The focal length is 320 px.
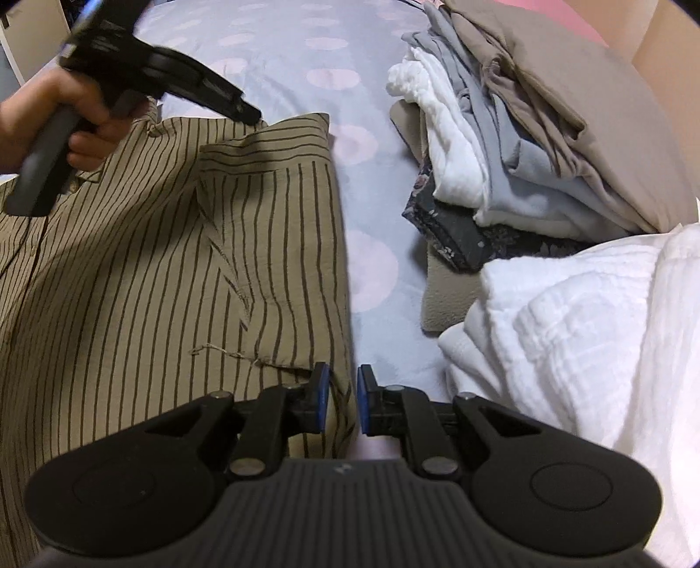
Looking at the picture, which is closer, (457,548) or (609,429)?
(457,548)

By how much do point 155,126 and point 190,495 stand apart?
1.347 ft

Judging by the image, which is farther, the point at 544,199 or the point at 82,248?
the point at 82,248

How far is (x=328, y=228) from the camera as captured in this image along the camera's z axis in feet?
0.76

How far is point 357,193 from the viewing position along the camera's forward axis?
11.10 inches

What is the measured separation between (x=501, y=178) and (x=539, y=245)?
60mm

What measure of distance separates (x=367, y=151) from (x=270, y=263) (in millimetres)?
166

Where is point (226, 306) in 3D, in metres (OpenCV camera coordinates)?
(-0.087, 0.010, 0.222)

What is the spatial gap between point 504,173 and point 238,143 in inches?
9.37

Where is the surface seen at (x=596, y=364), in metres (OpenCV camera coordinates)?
(0.080, 0.023, 0.080)

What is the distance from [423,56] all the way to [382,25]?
443mm

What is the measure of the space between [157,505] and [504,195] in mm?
180

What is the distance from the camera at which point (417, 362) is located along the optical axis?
8.57 inches

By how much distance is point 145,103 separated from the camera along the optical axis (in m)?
0.18

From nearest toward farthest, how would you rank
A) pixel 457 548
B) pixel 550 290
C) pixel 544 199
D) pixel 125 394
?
1. pixel 457 548
2. pixel 550 290
3. pixel 544 199
4. pixel 125 394

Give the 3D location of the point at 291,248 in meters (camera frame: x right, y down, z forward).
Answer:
(-0.039, -0.030, 0.223)

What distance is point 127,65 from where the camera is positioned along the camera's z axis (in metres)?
0.13

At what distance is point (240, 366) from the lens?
0.668 feet

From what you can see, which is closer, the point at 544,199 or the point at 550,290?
the point at 550,290

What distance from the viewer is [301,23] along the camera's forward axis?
49.9 centimetres

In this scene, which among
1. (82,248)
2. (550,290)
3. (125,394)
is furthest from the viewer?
(82,248)

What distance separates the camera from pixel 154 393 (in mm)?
190

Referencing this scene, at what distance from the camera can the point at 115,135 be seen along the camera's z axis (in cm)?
17.2
